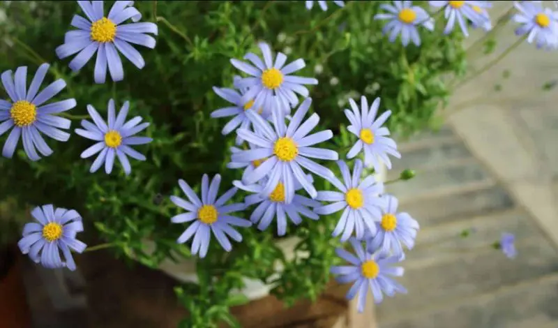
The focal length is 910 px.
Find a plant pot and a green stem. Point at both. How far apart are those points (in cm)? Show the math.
Plant pot: pixel (250, 285), depth ≈ 40.9 cm
Green stem: pixel (492, 62), depth ≈ 44.1 cm
Offset in the image plane ≈ 15.5 cm
Depth offset = 44.1 - 40.9 = 3.2 cm
Distance = sqrt(offset in the image plane^2 + depth offset^2) = sqrt(15.5^2 + 3.2^2) = 15.8 cm
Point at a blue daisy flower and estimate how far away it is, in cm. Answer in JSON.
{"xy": [285, 151], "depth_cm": 31.3}
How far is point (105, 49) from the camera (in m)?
0.32
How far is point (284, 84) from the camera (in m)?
0.33
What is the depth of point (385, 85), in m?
0.41
